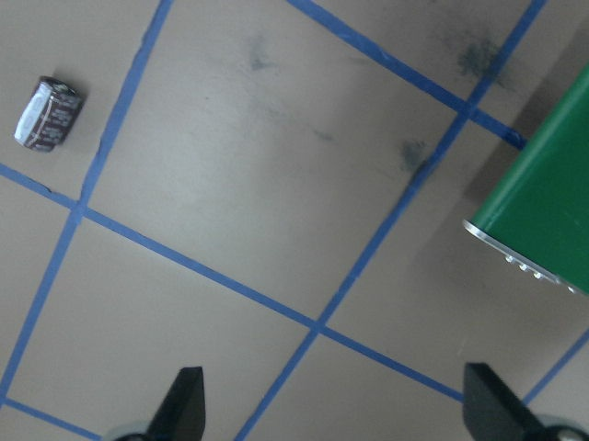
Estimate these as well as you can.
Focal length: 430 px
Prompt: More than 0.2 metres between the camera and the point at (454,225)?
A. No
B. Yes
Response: B

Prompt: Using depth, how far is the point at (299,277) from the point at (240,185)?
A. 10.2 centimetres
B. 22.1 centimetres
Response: A

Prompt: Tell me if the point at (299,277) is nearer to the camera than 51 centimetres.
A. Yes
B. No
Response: A

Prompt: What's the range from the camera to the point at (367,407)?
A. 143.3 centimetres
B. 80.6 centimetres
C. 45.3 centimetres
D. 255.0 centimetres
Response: C

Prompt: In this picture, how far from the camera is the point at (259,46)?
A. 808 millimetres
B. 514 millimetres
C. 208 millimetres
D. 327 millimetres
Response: D

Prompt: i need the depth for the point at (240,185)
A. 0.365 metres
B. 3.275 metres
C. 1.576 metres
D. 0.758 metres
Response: A

